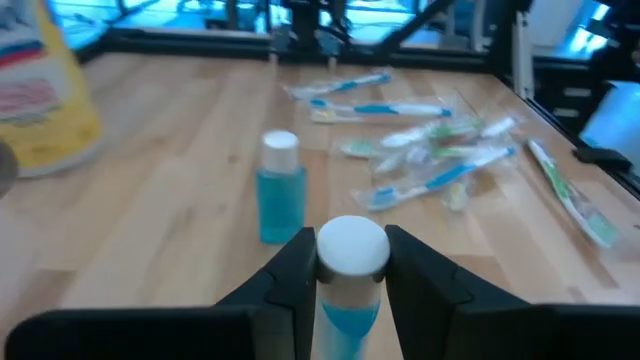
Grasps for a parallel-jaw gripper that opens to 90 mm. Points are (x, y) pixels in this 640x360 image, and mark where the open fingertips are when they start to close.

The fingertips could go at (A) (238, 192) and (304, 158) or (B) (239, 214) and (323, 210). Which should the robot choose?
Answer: A

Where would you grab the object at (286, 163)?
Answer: [[248, 167], [315, 188]]

